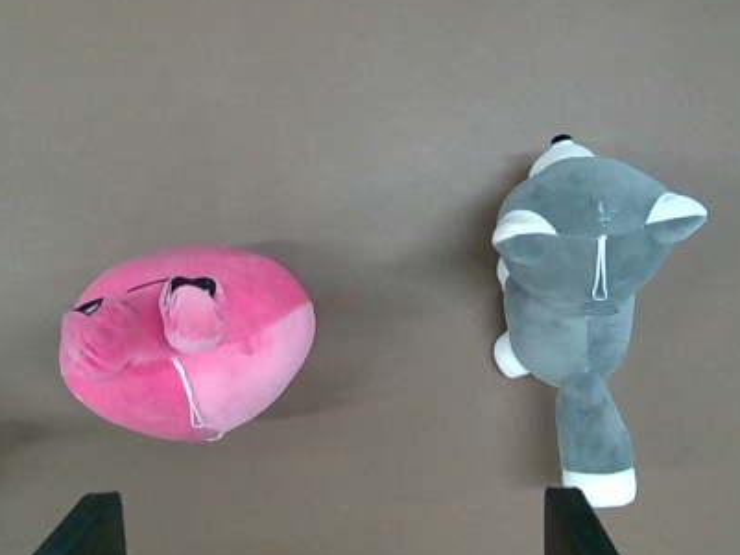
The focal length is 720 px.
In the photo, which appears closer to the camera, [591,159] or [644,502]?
[591,159]

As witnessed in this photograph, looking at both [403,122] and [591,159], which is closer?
[591,159]

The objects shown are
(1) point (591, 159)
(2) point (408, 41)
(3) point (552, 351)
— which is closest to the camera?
(1) point (591, 159)

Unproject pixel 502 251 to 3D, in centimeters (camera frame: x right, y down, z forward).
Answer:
(8.8, -1.7, 46.9)

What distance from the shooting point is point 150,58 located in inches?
24.08

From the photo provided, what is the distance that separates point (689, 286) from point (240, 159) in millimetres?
406

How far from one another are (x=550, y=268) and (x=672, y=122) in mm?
232

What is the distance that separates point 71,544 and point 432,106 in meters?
0.530

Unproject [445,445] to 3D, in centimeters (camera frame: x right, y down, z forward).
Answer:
(6.7, 14.8, 63.7)

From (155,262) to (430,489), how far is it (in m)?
0.313

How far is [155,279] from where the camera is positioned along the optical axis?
1.632ft

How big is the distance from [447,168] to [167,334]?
0.286m

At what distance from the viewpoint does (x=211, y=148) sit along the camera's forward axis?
24.31 inches

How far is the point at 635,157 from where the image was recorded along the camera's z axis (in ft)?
1.998

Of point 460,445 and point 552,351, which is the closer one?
point 552,351

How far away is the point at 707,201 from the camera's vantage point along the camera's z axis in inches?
24.04

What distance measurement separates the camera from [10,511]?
2.136 feet

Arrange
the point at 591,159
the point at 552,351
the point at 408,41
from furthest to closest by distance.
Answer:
the point at 408,41 → the point at 552,351 → the point at 591,159

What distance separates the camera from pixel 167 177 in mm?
621

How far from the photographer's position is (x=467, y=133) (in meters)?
0.611

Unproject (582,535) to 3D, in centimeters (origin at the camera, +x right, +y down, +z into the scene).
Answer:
(3.8, 4.6, 12.8)

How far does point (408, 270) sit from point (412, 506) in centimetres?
21.0

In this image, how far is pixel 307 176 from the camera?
2.026 feet
